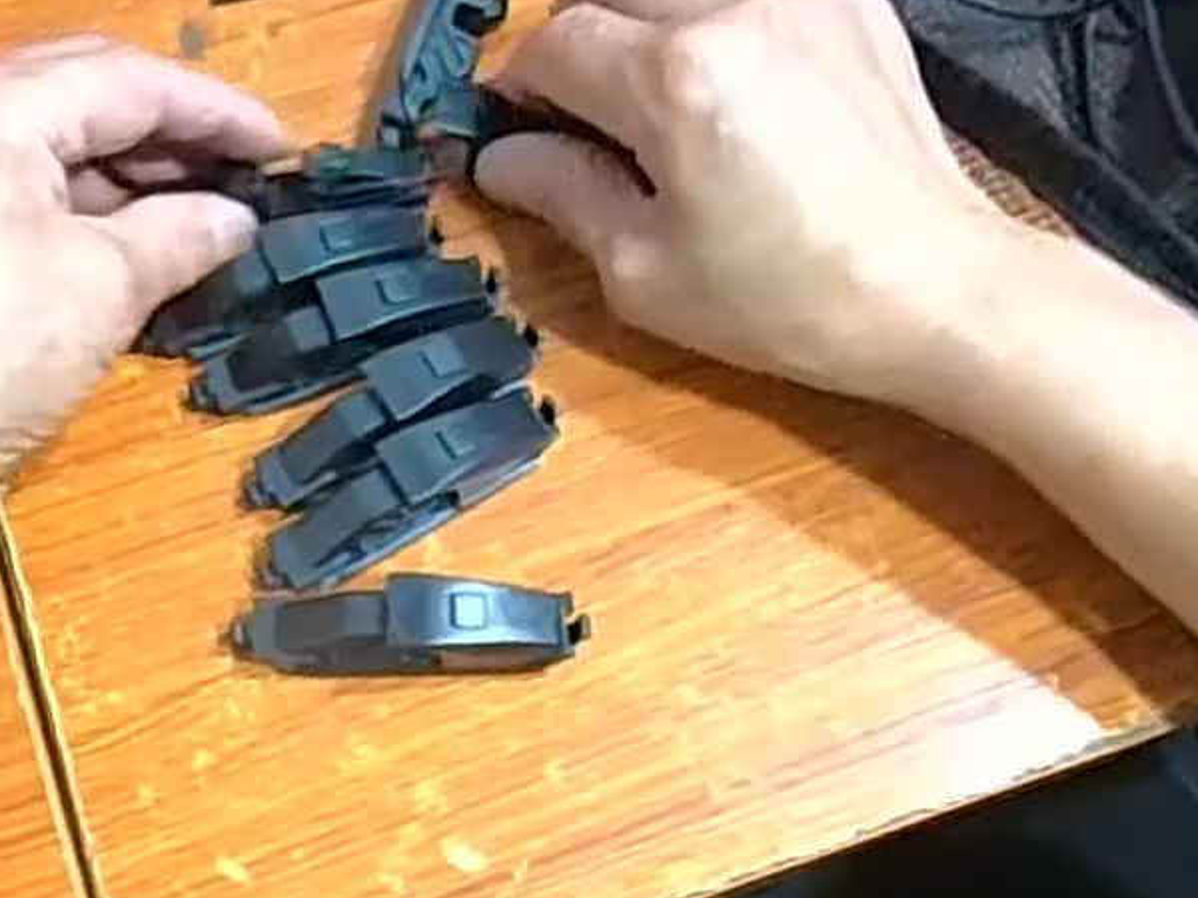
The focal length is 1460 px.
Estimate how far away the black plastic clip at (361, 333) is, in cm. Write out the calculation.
Edges: (189, 404), (474, 261)
Physical size ~ 7.9 cm
Size in pixels = sqrt((474 - 189)**2 + (404 - 261)**2) = 319 px
Distance from the camera = focal length * physical size / size in pixels = 1460 * 7.9 / 319 = 36.2 cm
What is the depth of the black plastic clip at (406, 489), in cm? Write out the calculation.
Edges: (256, 577), (548, 403)
Physical size ~ 8.2 cm
Size in pixels = sqrt((548 - 256)**2 + (577 - 403)**2) = 340 px
Distance from the camera = focal length * physical size / size in pixels = 1460 * 8.2 / 340 = 35.2 cm
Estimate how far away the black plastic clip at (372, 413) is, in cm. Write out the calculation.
Edges: (242, 487), (525, 327)
Physical size ~ 7.9 cm
Size in pixels = sqrt((525 - 242)**2 + (487 - 327)**2) = 325 px
Distance from the camera = focal length * physical size / size in pixels = 1460 * 7.9 / 325 = 35.5 cm
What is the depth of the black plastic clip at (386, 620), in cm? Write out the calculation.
Edges: (233, 625), (587, 627)
Physical size ~ 8.2 cm
Size in pixels = sqrt((587 - 233)**2 + (627 - 625)**2) = 354 px
Distance from the camera = focal length * physical size / size in pixels = 1460 * 8.2 / 354 = 33.8 cm
